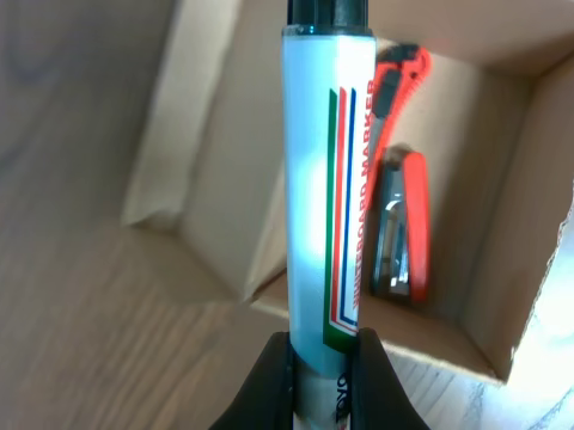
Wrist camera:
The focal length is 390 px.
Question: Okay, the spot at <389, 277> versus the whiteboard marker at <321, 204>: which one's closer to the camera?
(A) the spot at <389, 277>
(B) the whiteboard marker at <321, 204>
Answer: (B)

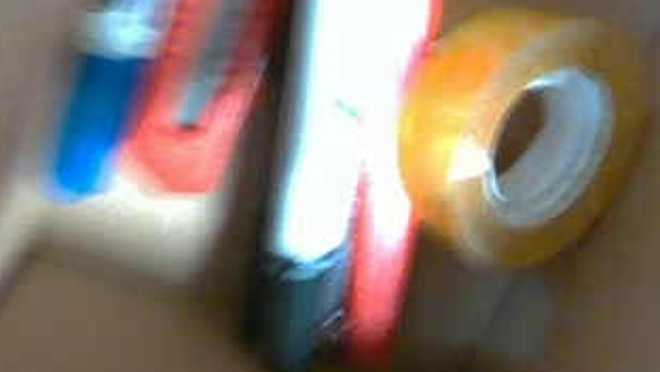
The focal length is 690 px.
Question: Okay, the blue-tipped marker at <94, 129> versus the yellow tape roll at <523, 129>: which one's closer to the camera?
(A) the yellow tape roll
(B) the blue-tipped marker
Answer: (B)

